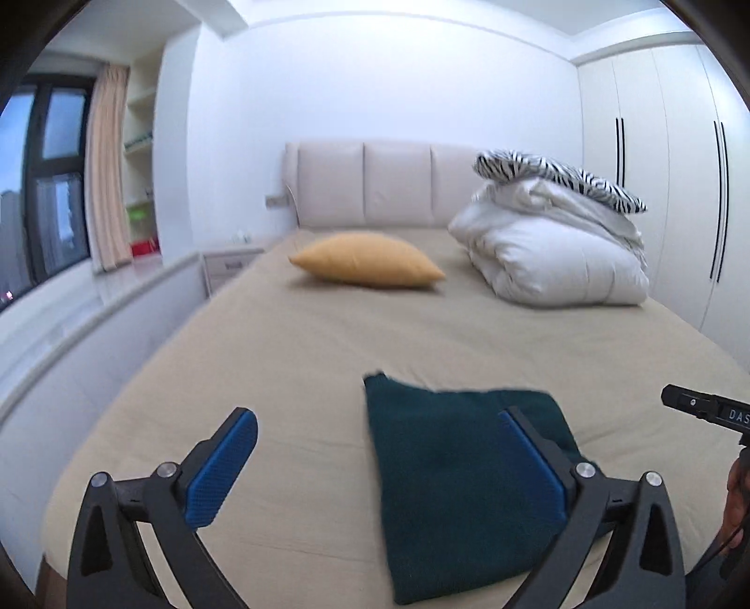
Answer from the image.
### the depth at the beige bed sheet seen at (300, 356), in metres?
0.467 meters

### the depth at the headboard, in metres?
1.602 meters

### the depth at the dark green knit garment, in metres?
0.234 meters

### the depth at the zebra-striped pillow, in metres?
0.582 meters

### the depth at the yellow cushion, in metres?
0.718 meters

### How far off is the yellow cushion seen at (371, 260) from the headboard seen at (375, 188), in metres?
1.106 meters

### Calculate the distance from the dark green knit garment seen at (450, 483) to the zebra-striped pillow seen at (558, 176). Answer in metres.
0.772 meters

